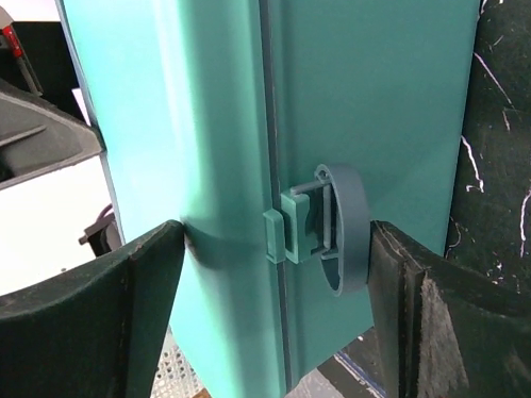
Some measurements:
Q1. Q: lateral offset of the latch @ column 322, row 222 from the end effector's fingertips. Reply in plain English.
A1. From here, 0.7 inches to the right.

